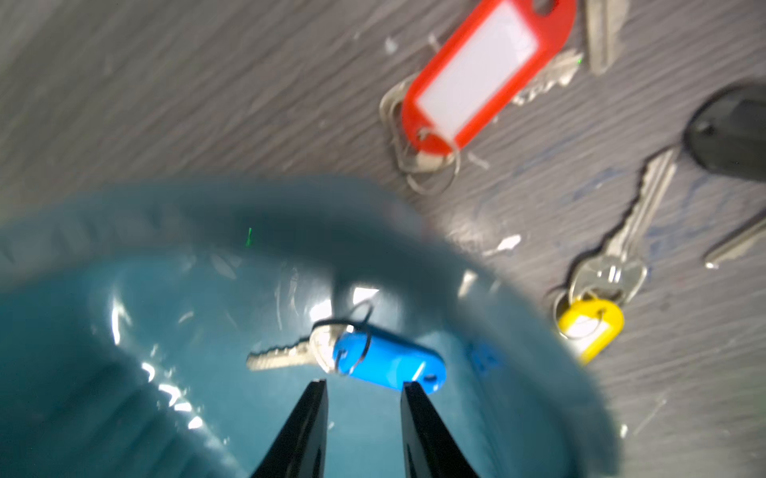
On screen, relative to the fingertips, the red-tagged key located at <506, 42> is higher.
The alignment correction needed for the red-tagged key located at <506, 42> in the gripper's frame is 0.033 meters to the right and 0.099 meters up.
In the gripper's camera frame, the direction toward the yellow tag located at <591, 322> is up.
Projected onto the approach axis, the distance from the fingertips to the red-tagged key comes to 0.017 meters.
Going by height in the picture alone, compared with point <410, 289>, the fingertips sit lower.
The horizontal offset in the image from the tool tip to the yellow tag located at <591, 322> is 0.079 meters to the right.
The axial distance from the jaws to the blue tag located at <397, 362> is 0.015 meters.
